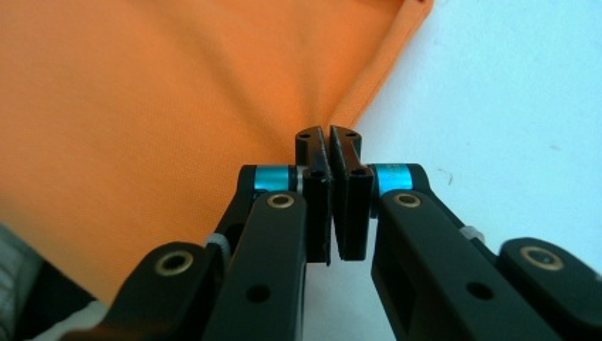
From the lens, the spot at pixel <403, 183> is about 0.090m away.
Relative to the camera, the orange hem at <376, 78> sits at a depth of 0.152m.
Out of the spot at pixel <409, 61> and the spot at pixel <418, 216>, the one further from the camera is the spot at pixel <409, 61>.
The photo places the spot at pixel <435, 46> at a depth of 0.177m.
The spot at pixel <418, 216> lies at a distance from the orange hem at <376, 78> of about 0.099m.
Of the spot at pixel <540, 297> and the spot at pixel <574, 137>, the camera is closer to the spot at pixel <540, 297>.
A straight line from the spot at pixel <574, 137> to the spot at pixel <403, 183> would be 0.115m long.
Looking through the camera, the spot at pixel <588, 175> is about 0.135m away.
